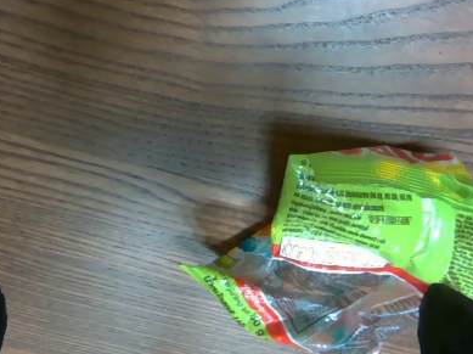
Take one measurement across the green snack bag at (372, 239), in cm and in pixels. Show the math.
True size ≈ 12.8 cm
Opposite edges: (272, 341), (454, 157)
Size in the image = √((454 − 272)² + (341 − 157)²) = 259 px
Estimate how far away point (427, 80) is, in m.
0.187
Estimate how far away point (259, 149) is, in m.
0.207
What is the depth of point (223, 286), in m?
0.201
